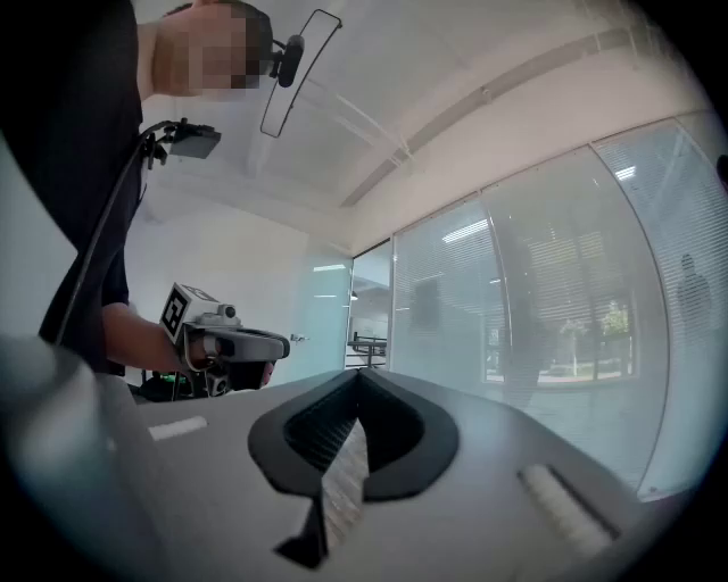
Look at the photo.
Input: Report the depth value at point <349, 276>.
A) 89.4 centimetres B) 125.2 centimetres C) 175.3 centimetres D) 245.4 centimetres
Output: D)
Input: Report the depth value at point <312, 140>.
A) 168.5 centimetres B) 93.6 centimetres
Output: A)
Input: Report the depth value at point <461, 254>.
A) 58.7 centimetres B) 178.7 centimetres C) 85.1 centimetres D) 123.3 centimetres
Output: D)
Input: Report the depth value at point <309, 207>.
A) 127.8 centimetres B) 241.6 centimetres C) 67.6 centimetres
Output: B)
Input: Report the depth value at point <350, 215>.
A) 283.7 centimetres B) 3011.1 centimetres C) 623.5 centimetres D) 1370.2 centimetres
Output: A)
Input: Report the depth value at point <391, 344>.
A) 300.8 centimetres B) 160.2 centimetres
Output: B)
